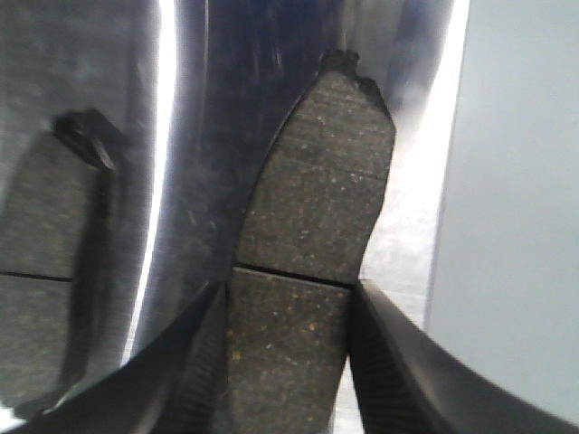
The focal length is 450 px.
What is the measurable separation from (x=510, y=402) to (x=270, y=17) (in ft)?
0.522

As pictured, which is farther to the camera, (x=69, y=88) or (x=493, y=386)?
(x=69, y=88)

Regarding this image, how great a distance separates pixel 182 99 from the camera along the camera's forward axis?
0.600 feet

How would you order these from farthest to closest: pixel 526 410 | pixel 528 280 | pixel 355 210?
pixel 528 280, pixel 355 210, pixel 526 410

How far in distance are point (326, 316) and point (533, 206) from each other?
2.985 feet

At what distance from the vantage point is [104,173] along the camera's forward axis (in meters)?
0.170

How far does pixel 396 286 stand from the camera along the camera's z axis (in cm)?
17.6

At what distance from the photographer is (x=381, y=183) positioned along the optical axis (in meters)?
0.121

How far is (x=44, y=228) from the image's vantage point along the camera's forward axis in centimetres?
16.8

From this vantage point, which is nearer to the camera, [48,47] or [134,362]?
[134,362]

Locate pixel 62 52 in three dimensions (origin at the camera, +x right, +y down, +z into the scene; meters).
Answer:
(-0.092, -0.062, 0.184)

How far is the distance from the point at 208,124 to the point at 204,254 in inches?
2.09

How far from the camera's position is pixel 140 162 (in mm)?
183

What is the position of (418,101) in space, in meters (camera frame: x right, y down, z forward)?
(0.051, -0.041, 0.179)

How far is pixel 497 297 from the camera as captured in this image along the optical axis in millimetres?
894

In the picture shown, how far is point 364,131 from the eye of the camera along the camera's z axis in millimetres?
121

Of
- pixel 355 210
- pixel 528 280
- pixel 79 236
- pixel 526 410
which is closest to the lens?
pixel 526 410

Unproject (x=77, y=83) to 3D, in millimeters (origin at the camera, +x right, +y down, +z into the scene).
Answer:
(-87, -49, 184)

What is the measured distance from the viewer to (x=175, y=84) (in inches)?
7.20

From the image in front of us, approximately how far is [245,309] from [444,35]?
0.132 metres

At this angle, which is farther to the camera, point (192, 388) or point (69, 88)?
point (69, 88)

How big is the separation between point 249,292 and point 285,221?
0.070 feet

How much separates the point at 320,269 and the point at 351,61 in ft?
0.194
